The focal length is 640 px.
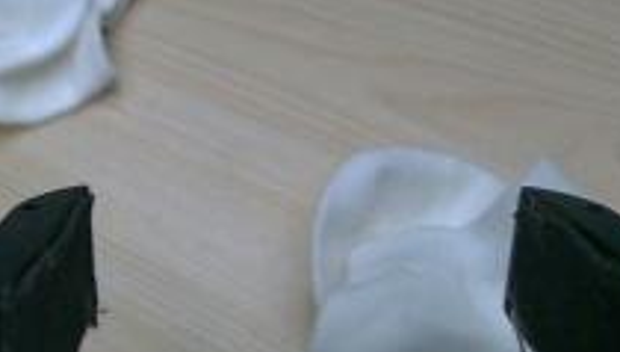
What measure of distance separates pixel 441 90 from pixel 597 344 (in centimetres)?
15.8

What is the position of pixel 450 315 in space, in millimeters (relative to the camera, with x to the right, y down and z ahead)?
(32, 33, 154)

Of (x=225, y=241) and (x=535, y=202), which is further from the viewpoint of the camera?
(x=225, y=241)

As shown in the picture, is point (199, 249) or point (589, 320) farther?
point (199, 249)

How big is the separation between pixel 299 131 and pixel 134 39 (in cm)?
7.8

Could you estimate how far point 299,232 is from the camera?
7.60 inches

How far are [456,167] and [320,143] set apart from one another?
0.148 feet

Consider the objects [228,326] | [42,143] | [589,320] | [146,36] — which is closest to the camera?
[589,320]

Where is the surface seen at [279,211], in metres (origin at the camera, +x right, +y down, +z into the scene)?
(-0.010, 0.011, 0.197)

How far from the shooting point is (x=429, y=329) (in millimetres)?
150

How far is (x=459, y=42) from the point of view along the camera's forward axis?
9.65 inches

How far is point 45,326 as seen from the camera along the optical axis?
0.07 m

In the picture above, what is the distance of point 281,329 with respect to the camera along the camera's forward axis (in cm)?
17.4

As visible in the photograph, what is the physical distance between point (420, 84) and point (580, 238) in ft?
0.50

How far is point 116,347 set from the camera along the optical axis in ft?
0.55

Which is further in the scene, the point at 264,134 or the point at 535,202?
the point at 264,134

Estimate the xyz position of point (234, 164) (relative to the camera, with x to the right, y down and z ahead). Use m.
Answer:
(-0.025, -0.004, 0.207)

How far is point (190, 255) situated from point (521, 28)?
0.503 feet

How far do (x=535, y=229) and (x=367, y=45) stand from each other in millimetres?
160

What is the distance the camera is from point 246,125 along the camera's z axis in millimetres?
217

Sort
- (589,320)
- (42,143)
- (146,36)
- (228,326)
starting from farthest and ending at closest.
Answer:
1. (146,36)
2. (42,143)
3. (228,326)
4. (589,320)

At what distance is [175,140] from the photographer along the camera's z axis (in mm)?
213

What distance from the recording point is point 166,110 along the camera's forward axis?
220 mm
